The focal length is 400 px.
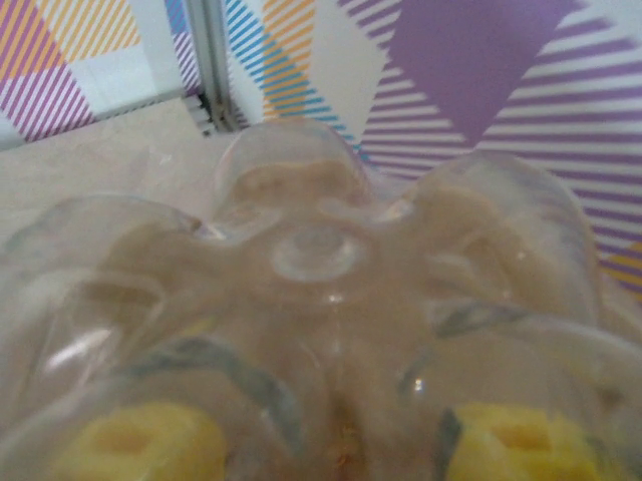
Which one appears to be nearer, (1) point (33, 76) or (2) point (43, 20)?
(2) point (43, 20)

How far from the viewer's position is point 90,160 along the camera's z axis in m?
0.489

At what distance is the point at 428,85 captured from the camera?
0.780 feet

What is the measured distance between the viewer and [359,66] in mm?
288

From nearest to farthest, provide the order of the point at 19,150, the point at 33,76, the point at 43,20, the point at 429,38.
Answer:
1. the point at 429,38
2. the point at 43,20
3. the point at 33,76
4. the point at 19,150

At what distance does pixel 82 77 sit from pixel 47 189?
0.469ft

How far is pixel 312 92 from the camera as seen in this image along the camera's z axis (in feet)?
1.209

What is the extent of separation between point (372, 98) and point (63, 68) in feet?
1.266

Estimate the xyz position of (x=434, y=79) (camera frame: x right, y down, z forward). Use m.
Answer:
(0.070, -0.096, 0.231)

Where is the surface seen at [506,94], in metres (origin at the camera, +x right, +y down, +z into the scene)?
(0.095, -0.074, 0.195)

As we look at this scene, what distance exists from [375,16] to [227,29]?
0.967ft

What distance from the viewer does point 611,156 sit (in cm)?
16.5

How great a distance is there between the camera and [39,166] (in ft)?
1.563

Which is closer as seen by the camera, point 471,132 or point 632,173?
point 632,173

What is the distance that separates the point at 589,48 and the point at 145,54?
1.628ft

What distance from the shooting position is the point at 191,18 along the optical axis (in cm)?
47.2

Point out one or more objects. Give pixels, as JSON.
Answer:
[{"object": "clear bottle", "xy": [321, 291]}]

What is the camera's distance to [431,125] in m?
0.251
